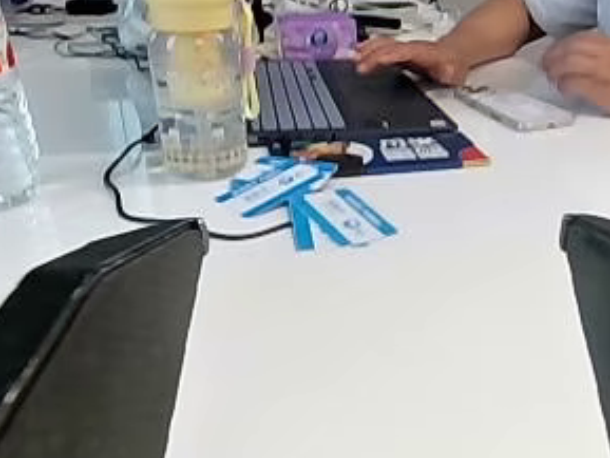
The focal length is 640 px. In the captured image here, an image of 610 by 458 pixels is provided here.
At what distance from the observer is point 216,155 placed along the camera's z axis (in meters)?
0.596

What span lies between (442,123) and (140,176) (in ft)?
1.078

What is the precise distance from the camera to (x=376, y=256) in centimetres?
46.7

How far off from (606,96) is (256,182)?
452mm

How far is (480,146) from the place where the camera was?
2.185ft

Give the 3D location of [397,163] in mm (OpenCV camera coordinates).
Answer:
(91, -64, 616)

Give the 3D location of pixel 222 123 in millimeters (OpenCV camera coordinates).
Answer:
(-73, -96, 591)

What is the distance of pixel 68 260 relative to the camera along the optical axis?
0.081 m

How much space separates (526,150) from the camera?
65.1cm

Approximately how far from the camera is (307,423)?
323 mm

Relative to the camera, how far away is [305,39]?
1.038 m

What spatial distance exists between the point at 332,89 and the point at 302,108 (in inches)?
3.81

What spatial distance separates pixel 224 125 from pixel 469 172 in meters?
0.234

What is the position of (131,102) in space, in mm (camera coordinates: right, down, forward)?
(-210, -157, 818)

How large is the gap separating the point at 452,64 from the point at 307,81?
0.660 ft

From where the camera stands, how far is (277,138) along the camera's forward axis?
26.54 inches

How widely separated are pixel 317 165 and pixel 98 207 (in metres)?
0.191

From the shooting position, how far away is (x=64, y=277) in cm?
7.6
